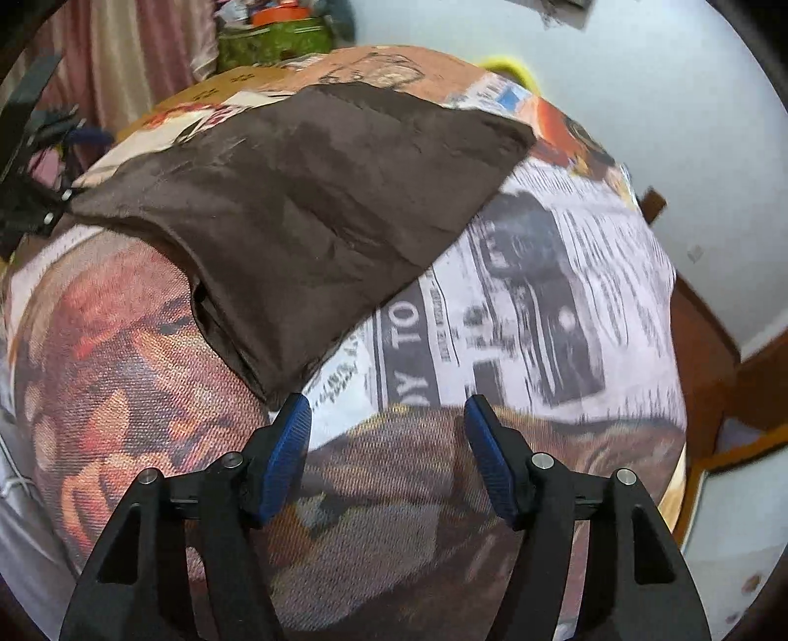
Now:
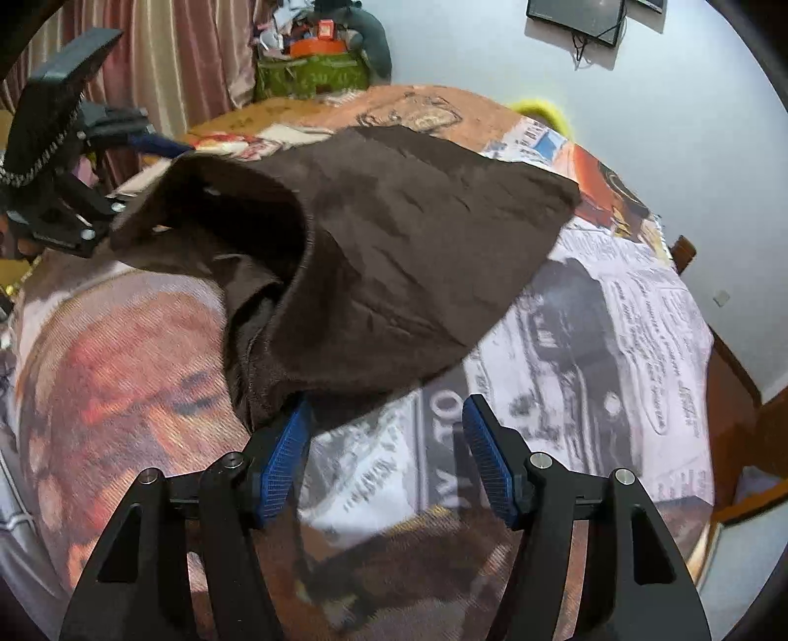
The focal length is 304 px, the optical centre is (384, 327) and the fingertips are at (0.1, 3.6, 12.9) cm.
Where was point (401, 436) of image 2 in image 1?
[362, 342]
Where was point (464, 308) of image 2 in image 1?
[418, 235]
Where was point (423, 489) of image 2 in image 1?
[383, 390]
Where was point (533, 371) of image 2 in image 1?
[486, 287]
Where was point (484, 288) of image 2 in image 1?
[437, 217]
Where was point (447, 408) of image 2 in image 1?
[404, 317]
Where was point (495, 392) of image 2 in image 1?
[448, 303]
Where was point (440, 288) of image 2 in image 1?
[395, 219]
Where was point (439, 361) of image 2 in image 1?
[395, 282]
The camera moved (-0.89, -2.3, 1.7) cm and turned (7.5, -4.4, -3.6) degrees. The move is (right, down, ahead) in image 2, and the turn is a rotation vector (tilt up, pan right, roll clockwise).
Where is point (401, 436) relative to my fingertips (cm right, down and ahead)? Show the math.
Match in image 1: (362, 342)
Lens distortion: too large to triangulate
Depth by eye ≈ 13.4 cm
Right of the camera ≈ 0.8 cm
Down from the camera ≈ 5.0 cm
From the fingertips = (right, down, depth) − fingertips = (0.8, 5.0, 13.4) − (0.1, 3.6, 12.9) = (0.7, 1.4, 0.5) cm
Between the fingers? maybe
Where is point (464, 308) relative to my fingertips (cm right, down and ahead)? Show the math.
Match in image 1: (418, 235)
Lens distortion: too large to triangulate
Depth by eye ≈ 17.6 cm
Right of the camera = (x − centre x) × depth / focal length = (464 − 384) × 17.6 / 304 = 4.6 cm
Down from the camera = (y − centre y) × depth / focal length = (308 − 327) × 17.6 / 304 = -1.1 cm
From the fingertips = (right, down, depth) − fingertips = (4.6, -1.1, 17.6) − (0.1, 3.6, 12.9) = (4.5, -4.7, 4.7) cm
Between the fingers? no
